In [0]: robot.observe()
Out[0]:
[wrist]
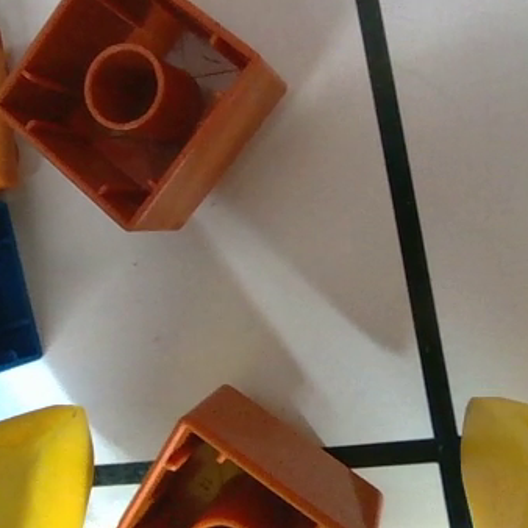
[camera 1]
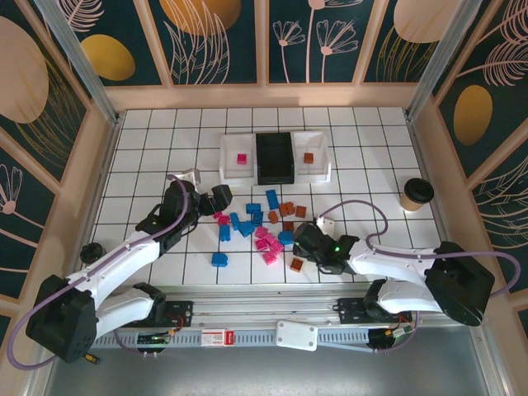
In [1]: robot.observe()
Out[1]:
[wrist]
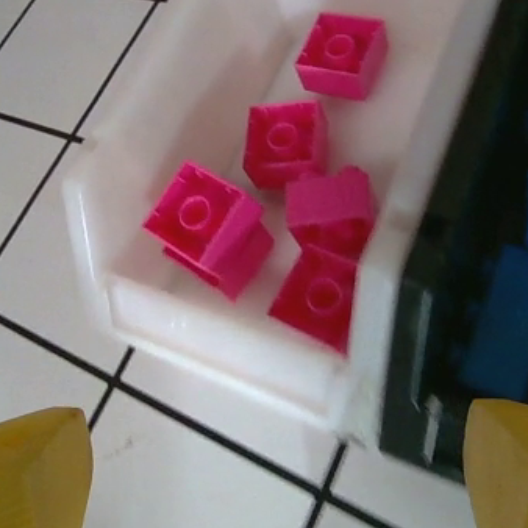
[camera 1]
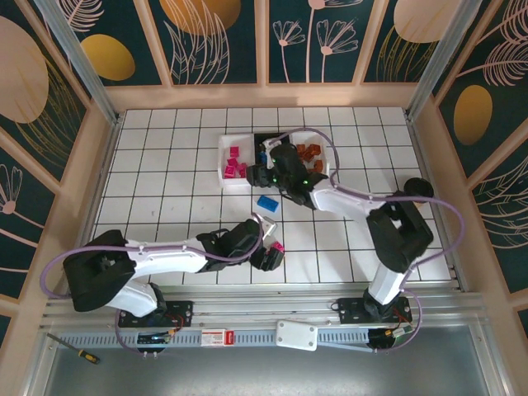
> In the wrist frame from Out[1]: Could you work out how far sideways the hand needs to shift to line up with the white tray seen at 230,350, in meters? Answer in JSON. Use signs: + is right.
{"right_m": -0.013}
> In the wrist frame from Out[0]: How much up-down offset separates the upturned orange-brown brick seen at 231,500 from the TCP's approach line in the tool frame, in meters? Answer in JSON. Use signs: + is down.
{"down_m": 0.009}
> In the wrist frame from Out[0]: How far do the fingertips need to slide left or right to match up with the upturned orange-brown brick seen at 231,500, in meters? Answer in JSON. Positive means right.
{"right_m": -0.006}
